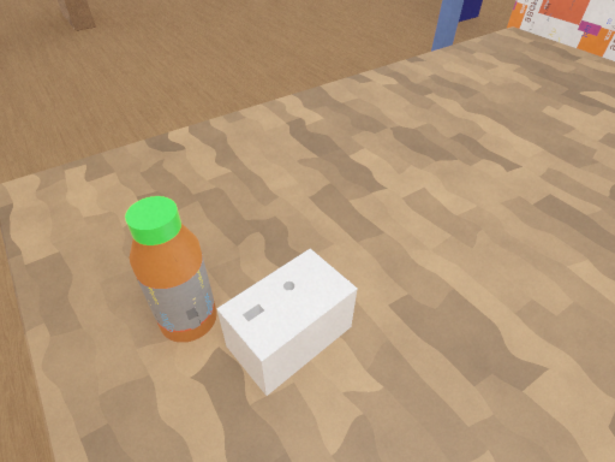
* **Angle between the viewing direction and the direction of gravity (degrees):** 45
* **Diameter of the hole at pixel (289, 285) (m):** 0.008
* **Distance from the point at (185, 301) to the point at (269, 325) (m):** 0.062
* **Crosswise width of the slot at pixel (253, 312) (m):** 0.007
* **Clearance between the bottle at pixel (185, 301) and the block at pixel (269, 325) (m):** 0.020
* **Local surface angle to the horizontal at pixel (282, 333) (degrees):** 1
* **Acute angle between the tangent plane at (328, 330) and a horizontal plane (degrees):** 90
